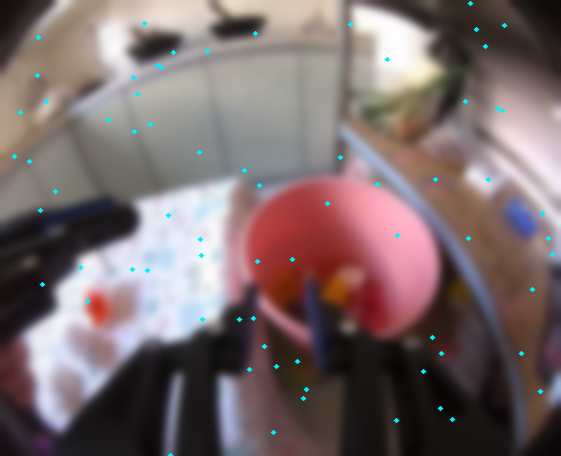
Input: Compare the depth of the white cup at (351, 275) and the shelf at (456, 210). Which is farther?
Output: the white cup
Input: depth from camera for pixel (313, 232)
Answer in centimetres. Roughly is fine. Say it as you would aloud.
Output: thirty-five centimetres
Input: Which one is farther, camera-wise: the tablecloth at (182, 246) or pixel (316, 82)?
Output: pixel (316, 82)
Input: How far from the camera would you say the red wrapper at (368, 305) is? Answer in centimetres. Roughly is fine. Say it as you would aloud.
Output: thirty-two centimetres
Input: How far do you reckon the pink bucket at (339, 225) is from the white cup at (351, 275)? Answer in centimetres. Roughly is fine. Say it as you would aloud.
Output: nine centimetres
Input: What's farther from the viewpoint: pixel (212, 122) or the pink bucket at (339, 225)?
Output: pixel (212, 122)
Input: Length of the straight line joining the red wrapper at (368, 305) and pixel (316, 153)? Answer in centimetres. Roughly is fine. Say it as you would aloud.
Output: ninety-two centimetres
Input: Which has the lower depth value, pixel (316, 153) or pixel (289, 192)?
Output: pixel (289, 192)
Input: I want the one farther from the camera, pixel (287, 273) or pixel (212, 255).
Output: pixel (287, 273)
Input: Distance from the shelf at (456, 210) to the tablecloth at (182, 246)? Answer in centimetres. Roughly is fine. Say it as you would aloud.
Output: thirty-nine centimetres
